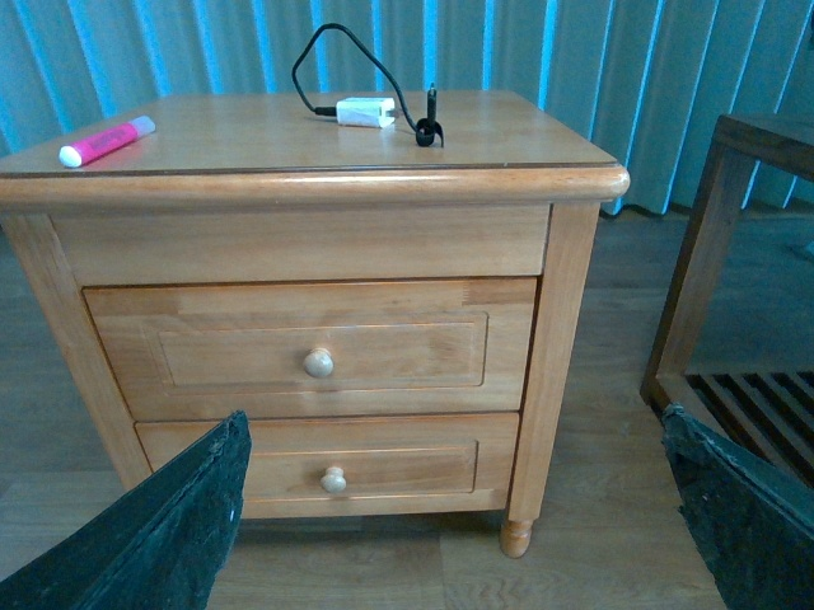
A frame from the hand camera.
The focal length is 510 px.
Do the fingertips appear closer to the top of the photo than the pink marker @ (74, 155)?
no
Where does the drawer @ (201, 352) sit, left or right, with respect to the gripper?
left
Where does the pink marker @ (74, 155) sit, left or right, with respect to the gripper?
left
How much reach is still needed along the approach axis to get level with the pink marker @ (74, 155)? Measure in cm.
~29 cm
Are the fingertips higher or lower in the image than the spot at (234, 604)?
higher
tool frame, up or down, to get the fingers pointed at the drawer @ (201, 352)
down
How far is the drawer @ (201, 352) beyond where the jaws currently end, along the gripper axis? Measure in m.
~0.29 m
